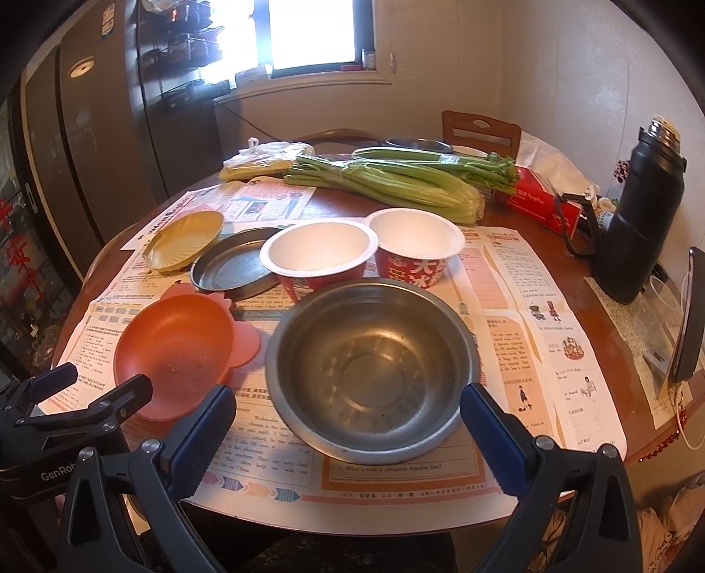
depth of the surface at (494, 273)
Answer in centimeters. Roughly 30.1 cm.
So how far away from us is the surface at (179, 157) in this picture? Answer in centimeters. Roughly 84.5 cm.
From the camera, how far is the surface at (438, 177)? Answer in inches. Roughly 14.3 in.
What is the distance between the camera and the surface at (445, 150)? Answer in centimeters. Roughly 55.8 cm.
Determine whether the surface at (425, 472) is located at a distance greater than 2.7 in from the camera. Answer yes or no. Yes.
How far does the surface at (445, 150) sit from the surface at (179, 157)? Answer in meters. Roughly 1.031 m.
